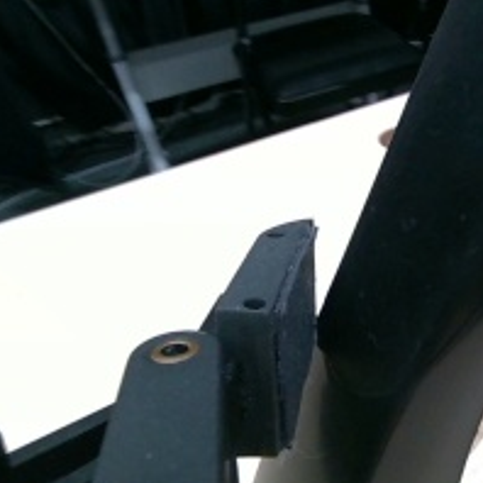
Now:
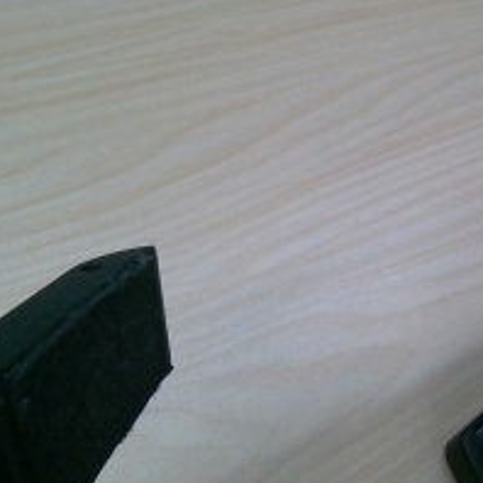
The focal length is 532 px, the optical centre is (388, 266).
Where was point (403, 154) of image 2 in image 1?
hidden
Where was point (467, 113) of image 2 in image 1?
hidden
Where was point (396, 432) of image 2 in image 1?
out of view
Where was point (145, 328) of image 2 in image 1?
on the gripper
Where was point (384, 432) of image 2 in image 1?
out of view
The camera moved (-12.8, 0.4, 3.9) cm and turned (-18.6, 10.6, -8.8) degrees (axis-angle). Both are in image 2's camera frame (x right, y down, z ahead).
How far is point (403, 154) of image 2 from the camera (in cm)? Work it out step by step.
Match in image 1: hidden, so can't triangulate
Estimated depth ≈ 24.4 cm
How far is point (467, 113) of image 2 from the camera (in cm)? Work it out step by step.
Match in image 1: hidden, so can't triangulate
Estimated depth ≈ 26.5 cm
